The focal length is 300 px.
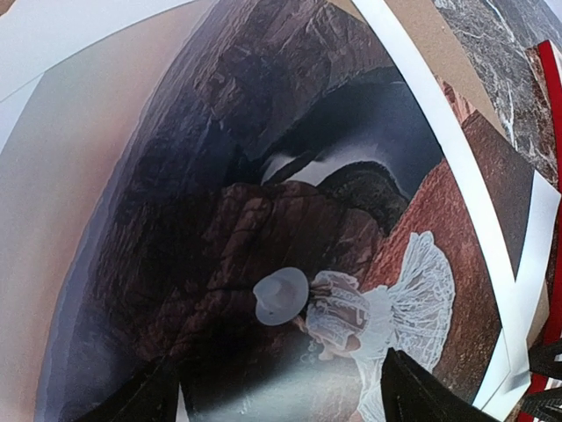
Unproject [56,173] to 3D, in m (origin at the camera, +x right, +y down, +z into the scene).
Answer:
(-0.083, -0.015, 0.094)

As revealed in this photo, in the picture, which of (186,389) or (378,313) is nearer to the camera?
(186,389)

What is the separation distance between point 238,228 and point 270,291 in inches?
1.09

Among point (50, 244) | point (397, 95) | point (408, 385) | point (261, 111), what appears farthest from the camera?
point (397, 95)

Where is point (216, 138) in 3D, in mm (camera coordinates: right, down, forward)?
(-22, -28, 113)

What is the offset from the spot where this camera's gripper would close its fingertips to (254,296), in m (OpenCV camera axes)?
(-0.010, -0.021, 0.021)

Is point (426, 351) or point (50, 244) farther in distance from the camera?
point (426, 351)

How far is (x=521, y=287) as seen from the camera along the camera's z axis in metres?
0.165

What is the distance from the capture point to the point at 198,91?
0.365 feet

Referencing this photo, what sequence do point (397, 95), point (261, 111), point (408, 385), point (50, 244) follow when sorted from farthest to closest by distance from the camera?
point (397, 95)
point (261, 111)
point (50, 244)
point (408, 385)

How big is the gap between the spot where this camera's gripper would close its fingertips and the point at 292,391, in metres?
0.034

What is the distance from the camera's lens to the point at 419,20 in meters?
0.152

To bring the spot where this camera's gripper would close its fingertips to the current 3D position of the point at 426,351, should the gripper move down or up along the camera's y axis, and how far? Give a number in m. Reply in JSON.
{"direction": "down", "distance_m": 0.021}

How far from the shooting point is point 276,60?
0.121 m

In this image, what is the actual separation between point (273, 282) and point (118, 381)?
75 millimetres

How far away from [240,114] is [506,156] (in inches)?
7.14

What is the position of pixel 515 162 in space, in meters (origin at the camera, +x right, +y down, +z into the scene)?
(0.175, -0.036, 0.167)

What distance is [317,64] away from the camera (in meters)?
0.127

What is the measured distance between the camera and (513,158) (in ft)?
0.546

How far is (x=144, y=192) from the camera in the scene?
0.341 ft

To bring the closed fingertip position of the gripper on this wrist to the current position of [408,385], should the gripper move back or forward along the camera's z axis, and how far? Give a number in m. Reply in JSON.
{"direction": "back", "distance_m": 0.022}

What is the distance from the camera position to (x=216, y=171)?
0.367ft

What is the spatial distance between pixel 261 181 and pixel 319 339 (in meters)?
0.070

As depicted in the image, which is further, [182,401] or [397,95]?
[397,95]

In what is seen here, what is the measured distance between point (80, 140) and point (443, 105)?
0.184m

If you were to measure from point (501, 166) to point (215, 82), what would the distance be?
185 mm

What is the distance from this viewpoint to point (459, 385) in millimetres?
144
